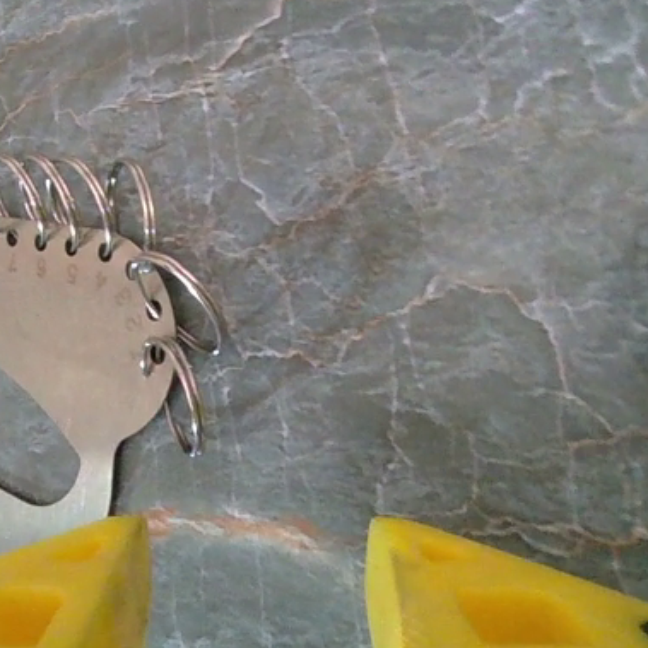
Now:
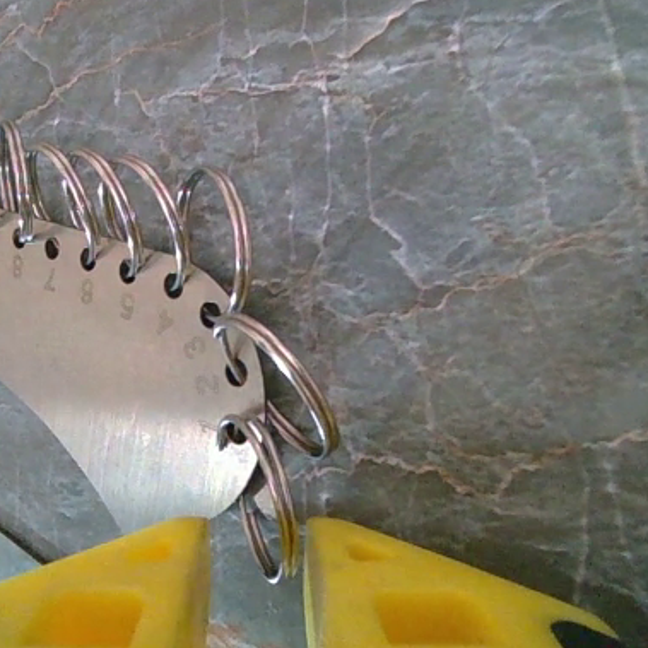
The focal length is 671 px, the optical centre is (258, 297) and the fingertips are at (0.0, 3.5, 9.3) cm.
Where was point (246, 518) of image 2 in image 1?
[170, 420]
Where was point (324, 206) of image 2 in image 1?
[209, 176]
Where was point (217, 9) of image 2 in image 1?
[126, 43]
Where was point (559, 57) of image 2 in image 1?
[349, 55]
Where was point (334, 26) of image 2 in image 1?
[206, 48]
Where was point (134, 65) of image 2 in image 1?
[68, 90]
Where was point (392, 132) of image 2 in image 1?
[250, 118]
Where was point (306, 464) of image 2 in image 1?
[211, 367]
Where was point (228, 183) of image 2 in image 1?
[138, 169]
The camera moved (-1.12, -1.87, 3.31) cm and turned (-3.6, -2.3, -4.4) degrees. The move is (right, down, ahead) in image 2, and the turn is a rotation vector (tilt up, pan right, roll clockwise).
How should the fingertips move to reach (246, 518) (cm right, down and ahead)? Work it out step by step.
In image 1: (170, 420)
Lens distortion: small
Without the rotation = (170, 420) rotated by (3.6, 2.3, 4.4) degrees = (190, 370)
Disparity in y = 370 - 518 = -148 px
Pixels from centre = 370 - 297 = 73 px
Depth = (focal length × move down - pixels from centre × move ahead) / disparity = (671 × (-1.87) - 73 × 3.31) / (-148) = (-1254.77 - 241.63) / (-148) = -1496.4 / (-148) = 10.1 cm
Right of the camera = (x - centre x) × depth / focal length = (246 - 258) × 10.1 / 671 = -0.2 cm
Down from the camera = (y - centre y) × depth / focal length = (518 - 297) × 10.1 / 671 = 3.3 cm
From the fingertips = (right, down, depth) - fingertips = (-0.2, 3.3, 10.1) - (0.0, 3.5, 9.3) = (-0.2, -0.2, 0.8) cm
Is that point where the fingertips would close? maybe
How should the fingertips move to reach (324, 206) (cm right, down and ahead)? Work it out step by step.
In image 1: (209, 176)
Lens distortion: small
Without the rotation = (209, 176) rotated by (3.6, 2.3, 4.4) degrees = (247, 130)
Disparity in x = 247 - 324 = -77 px
Pixels from centre = 247 - 258 = -11 px
Depth = (focal length × move right - pixels from centre × move ahead) / disparity = (671 × (-1.12) - (-11) × 3.31) / (-77) = (-751.52 - (-36.41)) / (-77) = -715.11 / (-77) = 9.3 cm
Right of the camera = (x - centre x) × depth / focal length = (324 - 258) × 9.3 / 671 = 0.9 cm
Down from the camera = (y - centre y) × depth / focal length = (206 - 297) × 9.3 / 671 = -1.3 cm
From the fingertips = (right, down, depth) - fingertips = (0.9, -1.3, 9.3) - (0.0, 3.5, 9.3) = (0.9, -4.8, 0.0) cm
Is that point where the fingertips would close? no
